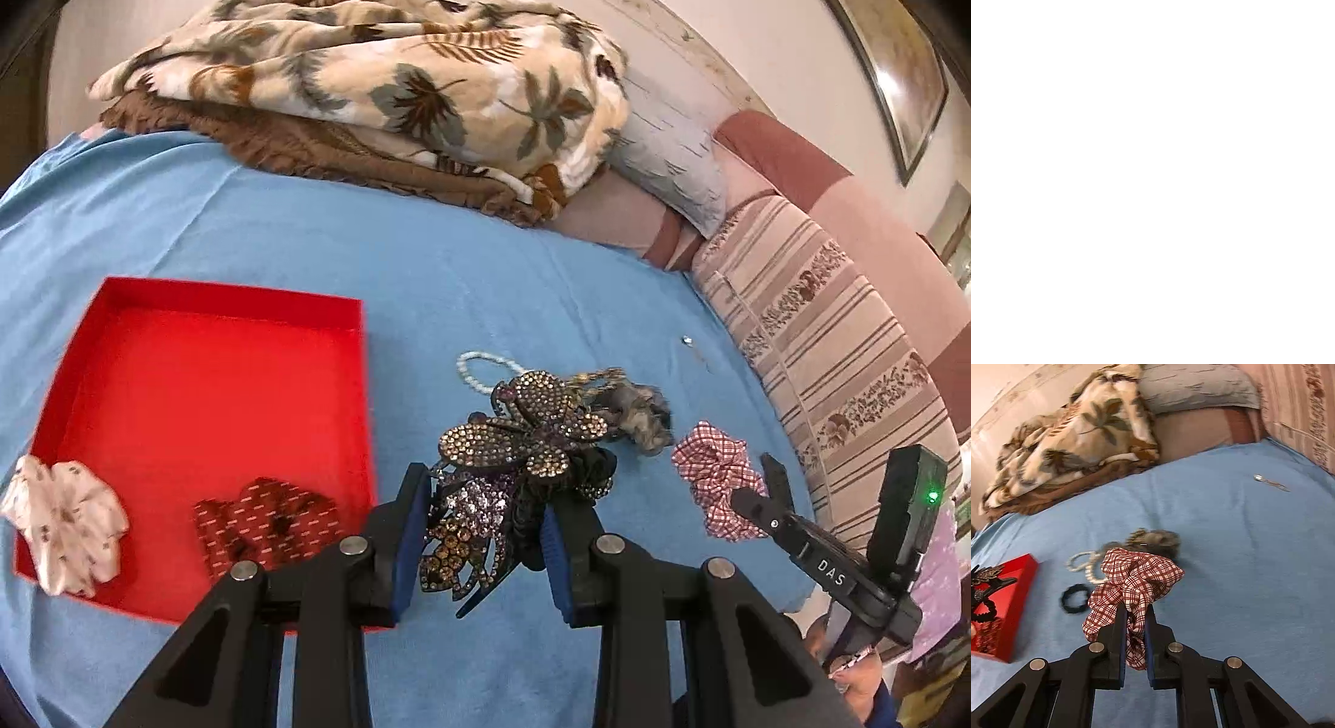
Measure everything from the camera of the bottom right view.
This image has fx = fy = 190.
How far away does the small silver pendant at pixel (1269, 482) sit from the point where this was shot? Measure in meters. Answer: 0.346 meters.
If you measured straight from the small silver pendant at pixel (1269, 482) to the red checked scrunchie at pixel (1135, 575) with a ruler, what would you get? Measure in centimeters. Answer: 37.8 centimeters.
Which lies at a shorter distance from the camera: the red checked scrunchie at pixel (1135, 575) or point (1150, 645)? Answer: Point (1150, 645).
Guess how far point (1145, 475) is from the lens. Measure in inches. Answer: 20.6 inches.
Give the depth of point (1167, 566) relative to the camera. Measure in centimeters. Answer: 14.3 centimeters.
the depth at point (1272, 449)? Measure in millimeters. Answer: 449 millimeters.
